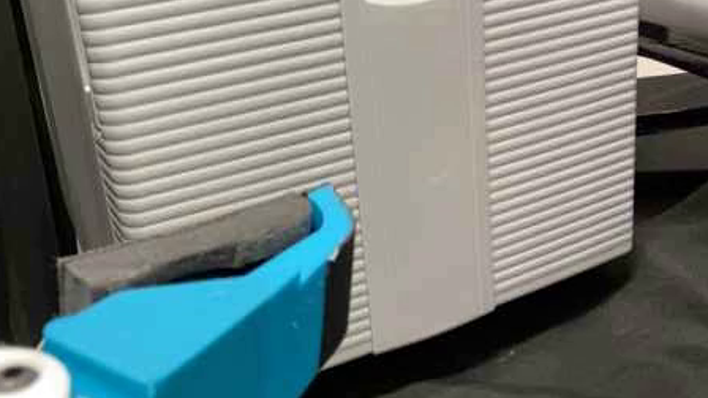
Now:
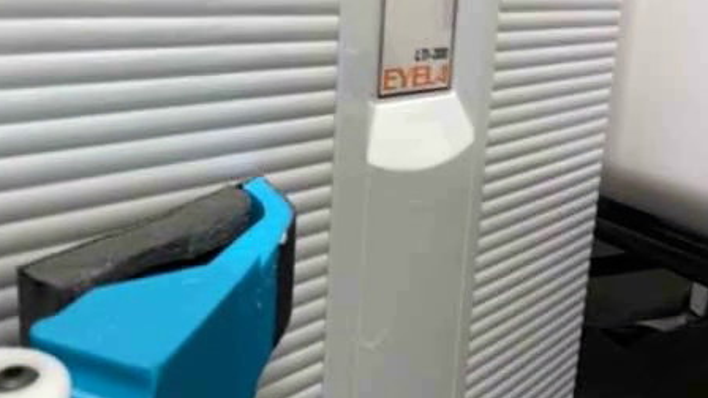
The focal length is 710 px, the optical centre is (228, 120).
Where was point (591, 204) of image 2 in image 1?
[628, 31]
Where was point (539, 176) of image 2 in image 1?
[551, 7]
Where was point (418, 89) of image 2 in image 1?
out of view
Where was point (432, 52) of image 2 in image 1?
out of view
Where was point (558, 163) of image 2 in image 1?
out of view
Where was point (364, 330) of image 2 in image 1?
[380, 113]
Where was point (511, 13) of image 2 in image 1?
out of view
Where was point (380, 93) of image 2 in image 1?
out of view
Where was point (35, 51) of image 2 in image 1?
out of view
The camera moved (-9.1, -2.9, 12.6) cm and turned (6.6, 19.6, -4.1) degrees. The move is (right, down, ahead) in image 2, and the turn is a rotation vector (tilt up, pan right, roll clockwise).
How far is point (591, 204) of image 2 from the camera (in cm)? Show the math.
Same point in image 1: (628, 31)
Lens distortion: small
Without the rotation = (628, 31) rotated by (-6.6, -19.6, 4.1) degrees = (351, 137)
Parallax in x = 351 − 591 = -240 px
Pixels from centre = 351 − 228 = 123 px
Depth = (focal length × move right − pixels from centre × move ahead) ÷ parallax = (710 × (-9.1) − 123 × 12.6) ÷ (-240) = (-6461 − 1549.8) ÷ (-240) = -8010.8 ÷ (-240) = 33.4 cm
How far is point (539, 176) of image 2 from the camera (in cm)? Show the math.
Same point in image 1: (551, 7)
Lens distortion: small
Without the rotation = (551, 7) rotated by (-6.6, -19.6, 4.1) degrees = (290, 109)
Parallax in x = 290 − 539 = -249 px
Pixels from centre = 290 − 228 = 62 px
Depth = (focal length × move right − pixels from centre × move ahead) ÷ parallax = (710 × (-9.1) − 62 × 12.6) ÷ (-249) = (-6461 − 781.2) ÷ (-249) = -7242.2 ÷ (-249) = 29.1 cm
